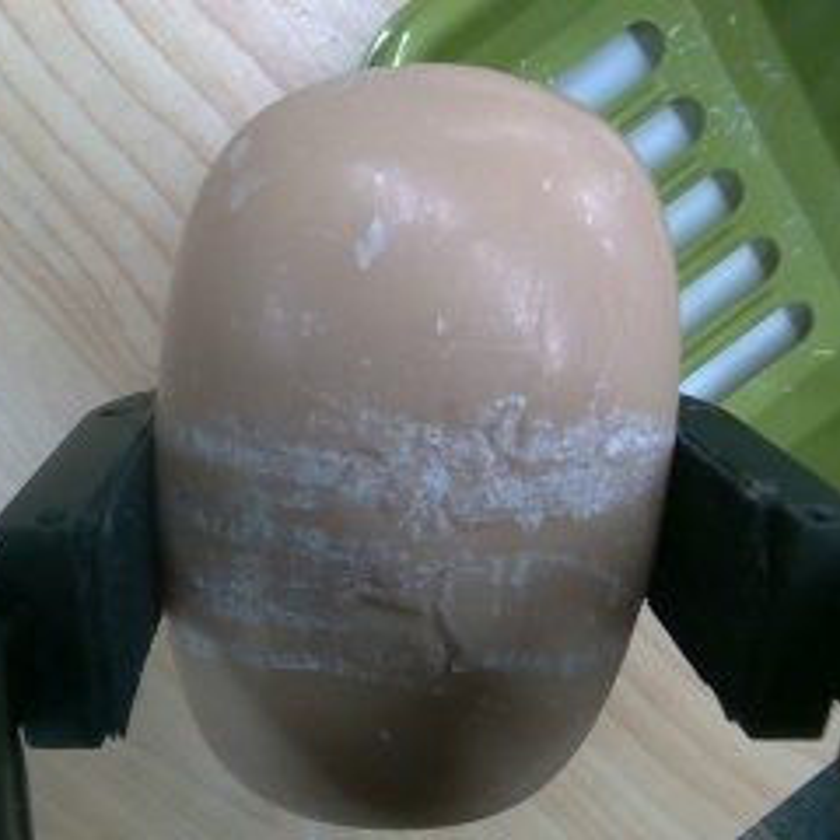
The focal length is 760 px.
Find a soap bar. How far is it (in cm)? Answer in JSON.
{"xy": [421, 435], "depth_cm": 7.1}
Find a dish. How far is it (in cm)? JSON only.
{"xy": [838, 264], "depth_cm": 17.0}
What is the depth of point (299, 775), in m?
0.085
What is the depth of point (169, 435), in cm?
8.0
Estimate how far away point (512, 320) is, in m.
0.069
